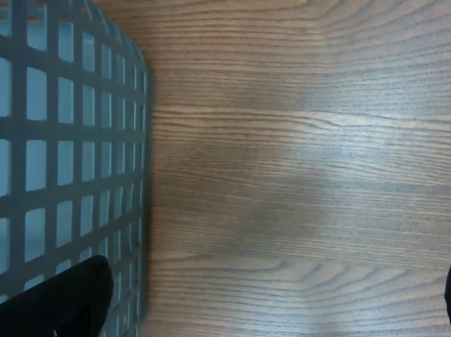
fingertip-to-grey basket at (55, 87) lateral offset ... 13.2cm to the left
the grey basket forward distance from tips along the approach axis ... 12.1cm
